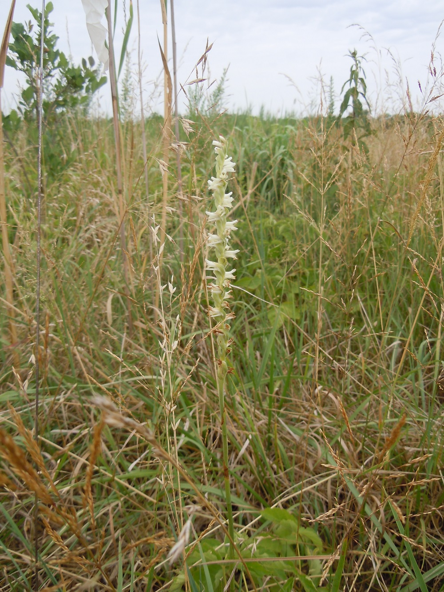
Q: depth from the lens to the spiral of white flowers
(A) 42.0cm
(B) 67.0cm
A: A
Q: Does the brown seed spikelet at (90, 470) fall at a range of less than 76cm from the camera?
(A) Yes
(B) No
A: A
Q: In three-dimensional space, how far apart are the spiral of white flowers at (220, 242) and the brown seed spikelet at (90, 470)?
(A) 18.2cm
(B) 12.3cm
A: A
